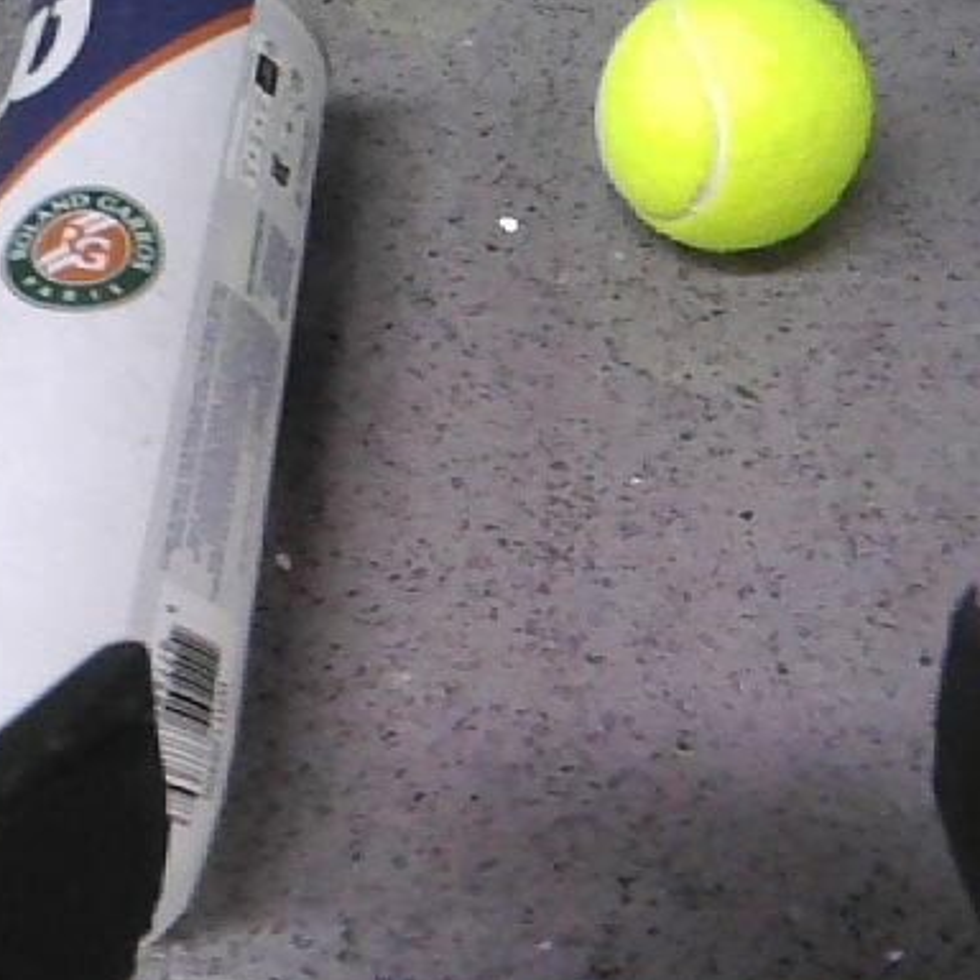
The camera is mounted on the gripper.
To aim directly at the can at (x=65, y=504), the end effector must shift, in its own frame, down.
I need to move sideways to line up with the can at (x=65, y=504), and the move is 8.3 centimeters left.
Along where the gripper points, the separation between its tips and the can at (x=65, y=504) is 9.8 centimeters.
